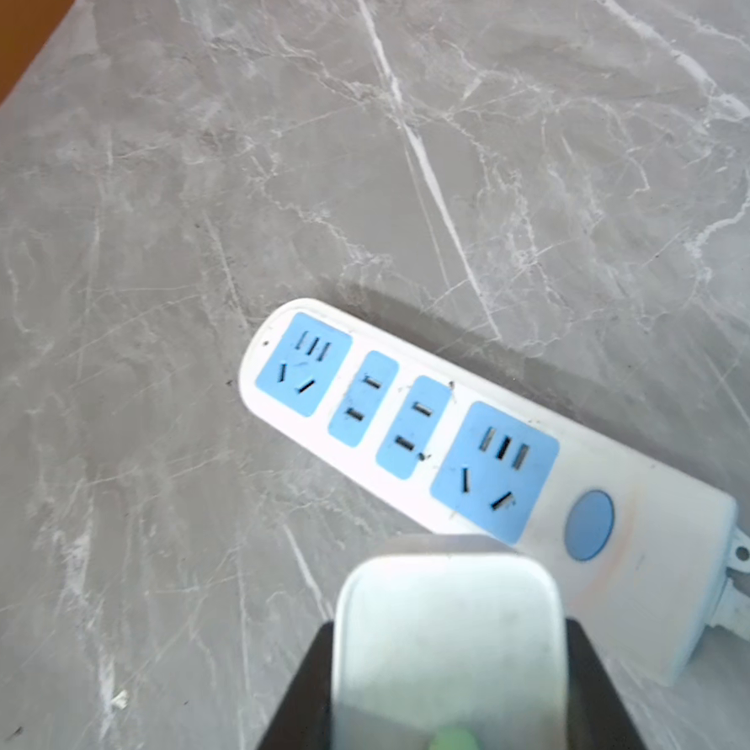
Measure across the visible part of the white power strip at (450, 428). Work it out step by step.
Actual span ≈ 18.7 cm
Edge pixels: (274, 311), (718, 605)
Apparent span = sqrt((718 - 274)^2 + (605 - 311)^2) = 533 px
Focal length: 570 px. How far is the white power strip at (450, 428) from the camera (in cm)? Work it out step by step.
Distance = focal length * actual span / apparent span = 570 * 18.7 / 533 = 20.0 cm
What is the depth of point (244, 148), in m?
0.34
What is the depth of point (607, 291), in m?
0.23
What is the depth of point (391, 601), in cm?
7.7
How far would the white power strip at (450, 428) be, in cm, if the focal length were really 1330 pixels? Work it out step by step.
Distance = focal length * actual span / apparent span = 1330 * 18.7 / 533 = 46.7 cm
